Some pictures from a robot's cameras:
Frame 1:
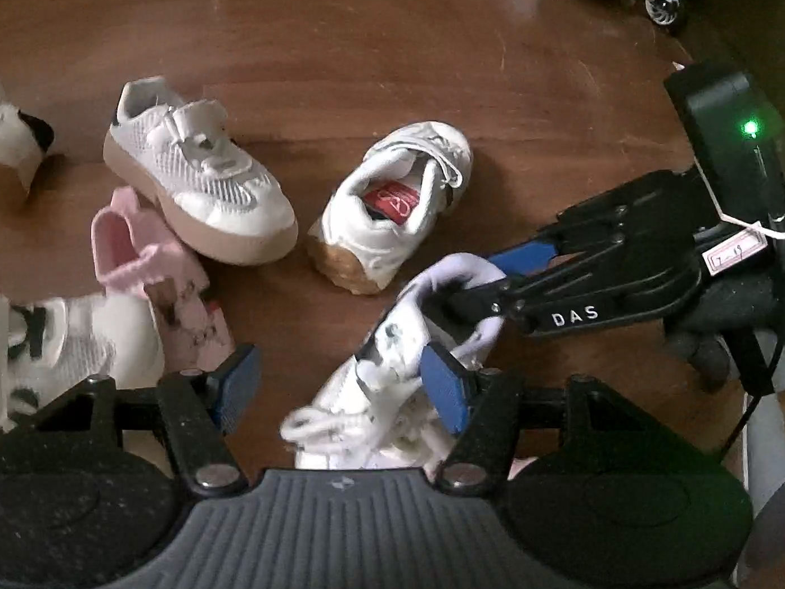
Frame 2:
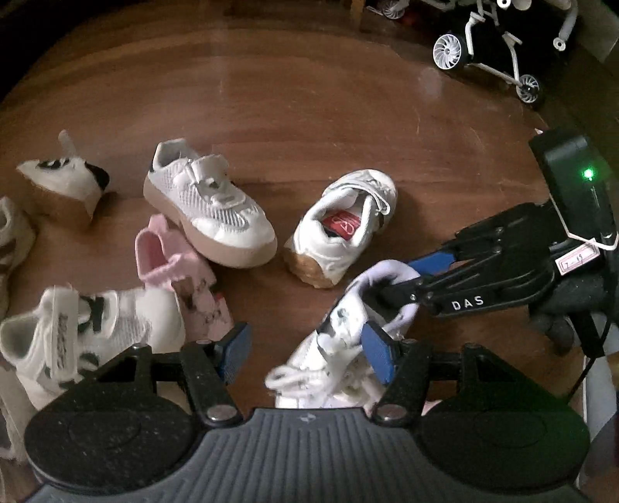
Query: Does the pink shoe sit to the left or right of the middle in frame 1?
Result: Left.
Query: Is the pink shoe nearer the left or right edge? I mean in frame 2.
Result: Left.
